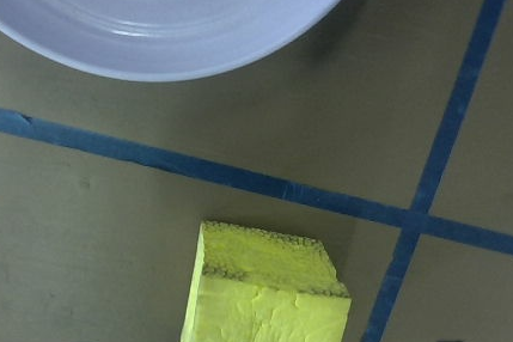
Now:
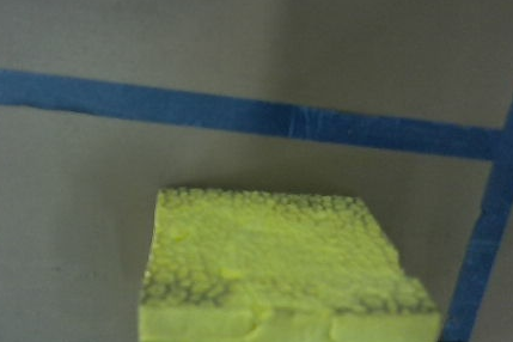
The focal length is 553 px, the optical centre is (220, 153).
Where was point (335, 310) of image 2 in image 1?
[298, 291]
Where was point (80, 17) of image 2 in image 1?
[173, 116]
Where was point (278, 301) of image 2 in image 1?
[270, 283]
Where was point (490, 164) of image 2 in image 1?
[400, 229]
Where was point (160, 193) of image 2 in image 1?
[203, 223]
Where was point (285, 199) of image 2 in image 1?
[275, 235]
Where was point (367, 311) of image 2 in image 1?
[314, 293]
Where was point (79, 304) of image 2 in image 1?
[140, 286]
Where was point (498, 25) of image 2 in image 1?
[408, 150]
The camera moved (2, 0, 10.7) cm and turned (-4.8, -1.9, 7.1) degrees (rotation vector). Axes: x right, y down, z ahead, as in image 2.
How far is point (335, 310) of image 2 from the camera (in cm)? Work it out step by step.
Same point in image 1: (298, 291)
Lens distortion: small
Corrected for the turn = (298, 291) rotated by (4.8, 1.9, -7.1) degrees = (329, 232)
Disparity in y = 232 - 310 = -78 px
Pixels from centre = 232 - 153 = 79 px
Depth = (focal length · move down - pixels from centre · move ahead) / disparity = (553 · 0 - 79 · 10.7) / (-78) = (0 - 845.3) / (-78) = -845.3 / (-78) = 10.8 cm
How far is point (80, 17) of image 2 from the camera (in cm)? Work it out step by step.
Same point in image 1: (173, 116)
Lens distortion: small
Corrected for the turn = (173, 116) rotated by (4.8, 1.9, -7.1) degrees = (184, 74)
Disparity in x = 184 - 80 = 104 px
Pixels from centre = 184 - 220 = -36 px
Depth = (focal length · move right - pixels from centre · move ahead) / disparity = (553 · 2 - (-36) · 10.7) / 104 = (1106 - (-385.2)) / 104 = 1491.2 / 104 = 14.3 cm
